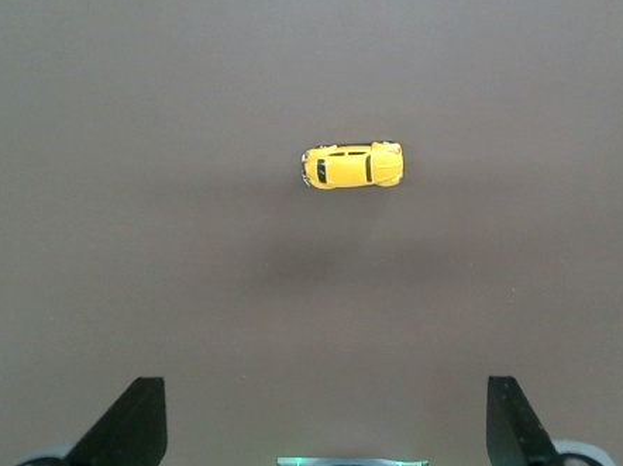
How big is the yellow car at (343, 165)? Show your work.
True size ~ 10.7 cm
Edges: (301, 167), (401, 163)
Size in pixels = sqrt((401 - 301)**2 + (167 - 163)**2) = 100 px
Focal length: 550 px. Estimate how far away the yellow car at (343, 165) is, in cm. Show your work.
Distance from the camera = focal length * true size / size in pixels = 550 * 10.7 / 100 = 58.9 cm
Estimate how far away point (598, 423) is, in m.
0.688
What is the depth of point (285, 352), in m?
0.664
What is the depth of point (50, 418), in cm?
68.6
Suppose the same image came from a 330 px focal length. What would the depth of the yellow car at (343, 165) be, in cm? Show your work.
Distance from the camera = focal length * true size / size in pixels = 330 * 10.7 / 100 = 35.3 cm
